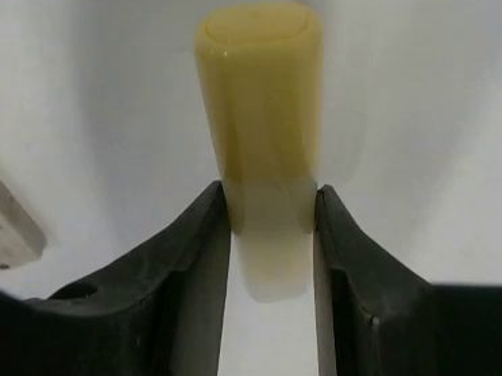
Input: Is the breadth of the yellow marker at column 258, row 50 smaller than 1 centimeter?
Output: Nope
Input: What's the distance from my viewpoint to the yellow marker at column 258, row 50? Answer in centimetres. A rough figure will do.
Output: Approx. 10 centimeters
